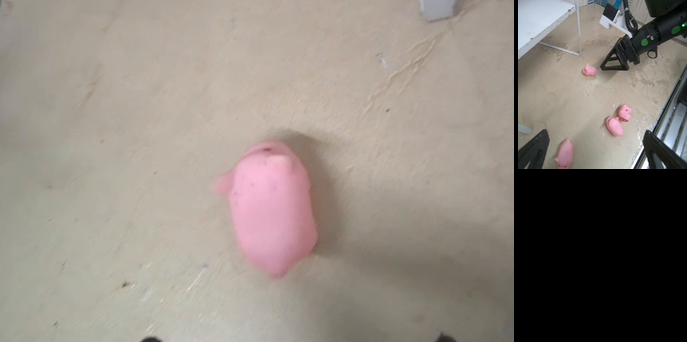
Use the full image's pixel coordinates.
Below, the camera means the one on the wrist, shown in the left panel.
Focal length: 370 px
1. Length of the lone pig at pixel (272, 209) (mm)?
I'd say 42 millimetres.
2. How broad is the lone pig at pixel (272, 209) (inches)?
1.2 inches or so.
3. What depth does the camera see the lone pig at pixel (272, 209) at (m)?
That's 0.130 metres.
